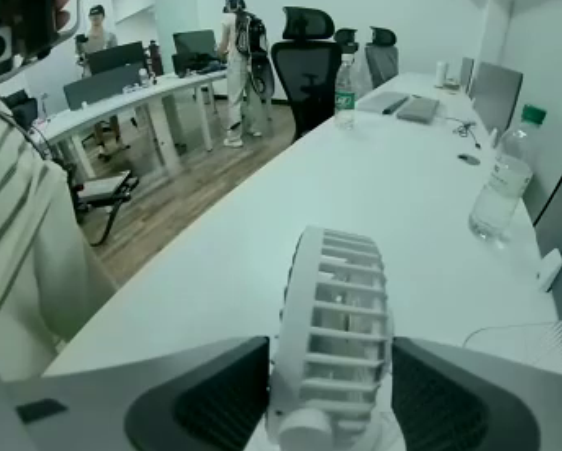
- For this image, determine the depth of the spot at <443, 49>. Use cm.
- Approximately 206.3 cm.
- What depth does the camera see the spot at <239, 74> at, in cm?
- Approximately 229.6 cm.
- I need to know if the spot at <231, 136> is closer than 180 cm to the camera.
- No.
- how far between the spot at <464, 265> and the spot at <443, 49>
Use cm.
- Approximately 316.2 cm.
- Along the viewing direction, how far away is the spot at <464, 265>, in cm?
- Approximately 29.2 cm.
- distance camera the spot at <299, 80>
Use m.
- Approximately 1.147 m.
